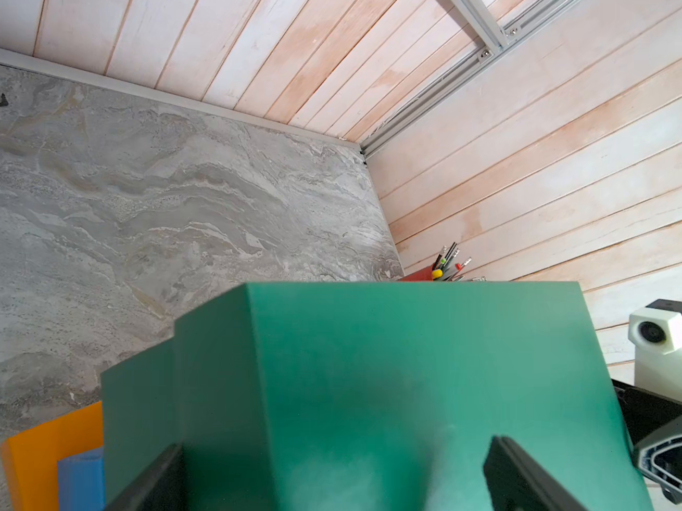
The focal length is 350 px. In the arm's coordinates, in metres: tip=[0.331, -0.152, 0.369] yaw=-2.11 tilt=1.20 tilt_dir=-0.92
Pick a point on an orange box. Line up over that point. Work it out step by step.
Orange box: at (33, 451)
Spot straight below the gripper: (342, 453)
Offset right in the image ≈ -0.046 m
Offset up in the image ≈ 0.014 m
Image right, in the arm's axes = (cos(yaw), sin(yaw)) = (cos(-2.11), sin(-2.11)) = (-0.513, -0.858)
Image up, in the arm's axes = (-sin(yaw), cos(yaw)) = (0.858, -0.513)
Move = offset right × image right + offset up × image up = -0.046 × (-0.513, -0.858) + 0.014 × (0.858, -0.513) = (0.036, 0.032) m
New position = tip + move = (0.331, -0.152) + (0.036, 0.032) = (0.367, -0.120) m
Length of the move = √(0.036² + 0.032²) = 0.048 m
Lined up to begin with (within 0.02 m)? 0.048 ≥ 0.02, so no
